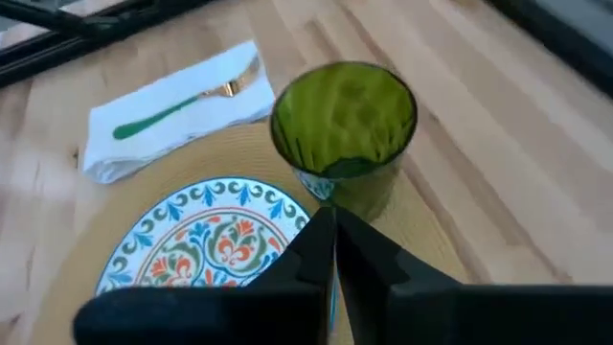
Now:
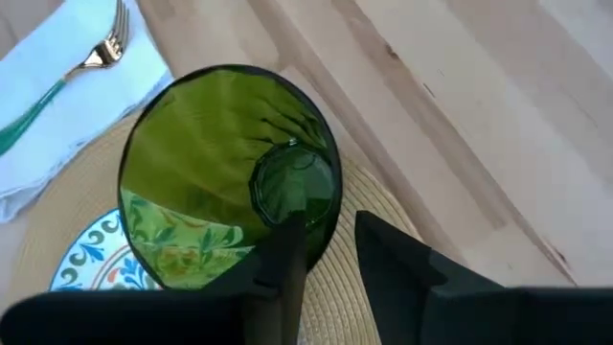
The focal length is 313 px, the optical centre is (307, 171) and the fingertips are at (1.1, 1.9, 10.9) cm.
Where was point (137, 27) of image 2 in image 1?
[261, 74]
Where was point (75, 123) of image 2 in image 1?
[195, 122]
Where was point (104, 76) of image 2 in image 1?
[226, 100]
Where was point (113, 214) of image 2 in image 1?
[204, 183]
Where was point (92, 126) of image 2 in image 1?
[206, 126]
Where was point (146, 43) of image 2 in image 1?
[264, 83]
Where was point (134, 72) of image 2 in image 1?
[249, 100]
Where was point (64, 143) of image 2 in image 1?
[181, 133]
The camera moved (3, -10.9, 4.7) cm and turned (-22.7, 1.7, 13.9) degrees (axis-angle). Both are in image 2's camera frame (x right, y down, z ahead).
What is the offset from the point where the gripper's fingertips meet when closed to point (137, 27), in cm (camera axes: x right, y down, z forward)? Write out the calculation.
In image 1: (261, 74)
Lens distortion: small
With the camera's turn undone = (261, 74) rotated by (22.7, -1.7, -13.9) degrees = (195, -70)
Disparity in y = -70 - 27 = -97 px
Pixels from centre = -70 - 171 = -241 px
Depth = (focal length * move down - pixels from centre * move ahead) / disparity = (313 * (-10.9) - (-241) * 4.7) / (-97) = (-3411.7 - (-1132.7)) / (-97) = -2279 / (-97) = 23.5 cm
Right of the camera ≈ -13.0 cm
Down from the camera ≈ -10.9 cm
From the fingertips = (right, down, depth) - fingertips = (-13.0, -10.9, 23.5) - (1.1, 1.9, 10.9) = (-14.1, -12.8, 12.6) cm
Between the fingers? no
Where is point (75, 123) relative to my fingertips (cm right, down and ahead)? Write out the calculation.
In image 1: (195, 122)
Lens distortion: small
With the camera's turn undone = (195, 122) rotated by (22.7, -1.7, -13.9) degrees = (142, 15)
Disparity in y = 15 - 123 = -108 px
Pixels from centre = 15 - 171 = -156 px
Depth = (focal length * move down - pixels from centre * move ahead) / disparity = (313 * (-10.9) - (-156) * 4.7) / (-108) = (-3411.7 - (-733.2)) / (-108) = -2678.5 / (-108) = 24.8 cm
Right of the camera ≈ -18.7 cm
Down from the camera ≈ -3.9 cm
From the fingertips = (right, down, depth) - fingertips = (-18.7, -3.9, 24.8) - (1.1, 1.9, 10.9) = (-19.8, -5.8, 13.9) cm
Between the fingers? no
